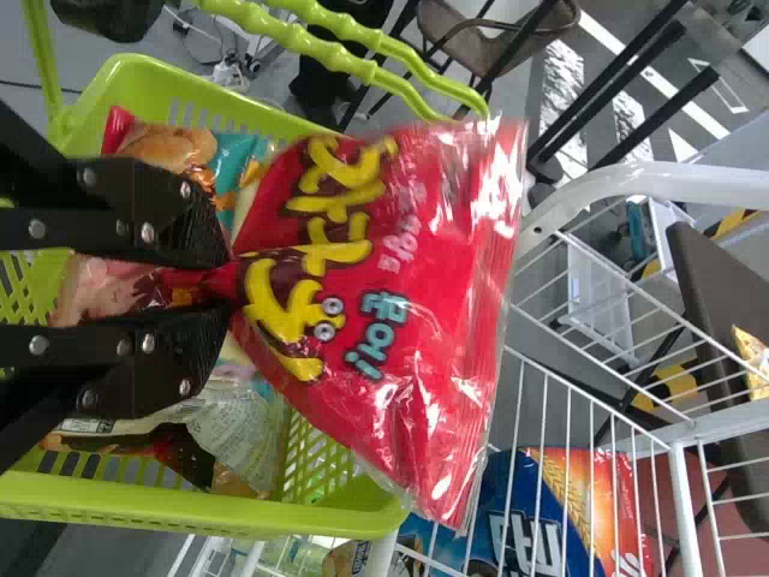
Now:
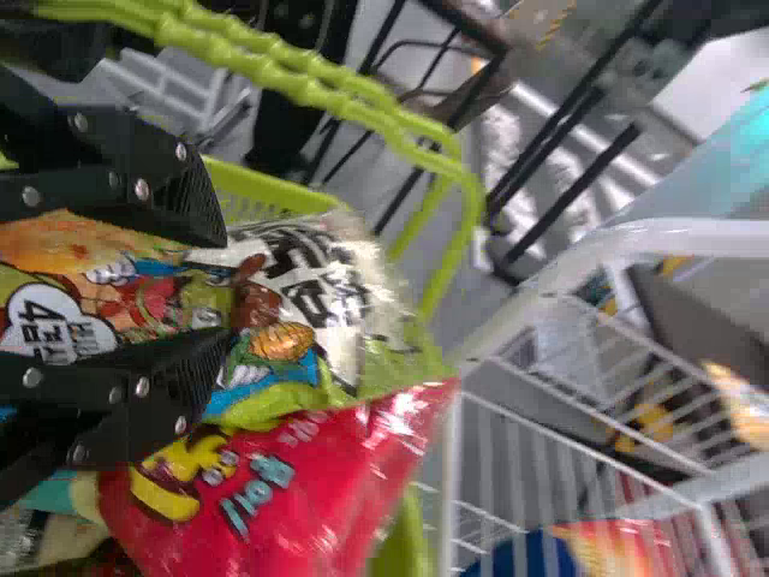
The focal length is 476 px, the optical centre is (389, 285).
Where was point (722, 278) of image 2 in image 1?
out of view
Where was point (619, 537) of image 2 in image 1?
[588, 464]
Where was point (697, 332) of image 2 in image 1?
[734, 297]
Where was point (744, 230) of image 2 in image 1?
[734, 176]
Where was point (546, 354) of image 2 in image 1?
[576, 307]
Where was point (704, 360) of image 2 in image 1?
[732, 324]
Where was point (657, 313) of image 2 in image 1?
[694, 273]
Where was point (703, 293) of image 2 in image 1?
[752, 259]
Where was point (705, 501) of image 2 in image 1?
[681, 444]
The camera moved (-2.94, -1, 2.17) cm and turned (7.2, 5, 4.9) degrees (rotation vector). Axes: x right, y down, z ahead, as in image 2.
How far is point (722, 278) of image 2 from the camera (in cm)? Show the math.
Same point in image 1: out of view, so can't triangulate
Depth by eye ≈ 155.1 cm
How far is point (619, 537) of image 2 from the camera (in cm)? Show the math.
Same point in image 1: (588, 464)
Lens distortion: small
Corrected for the turn = (588, 464) rotated by (-7.2, -5, -4.9) degrees = (567, 512)
Disparity in x = 567 − 619 = -52 px
Pixels from centre = 567 − 389 = 178 px
Depth = (focal length × move right − pixels from centre × move ahead) ÷ disparity = (476 × (-2.94) − 178 × 2.17) ÷ (-52) = (-1399.44 − 386.26) ÷ (-52) = -1785.7 ÷ (-52) = 34.3 cm
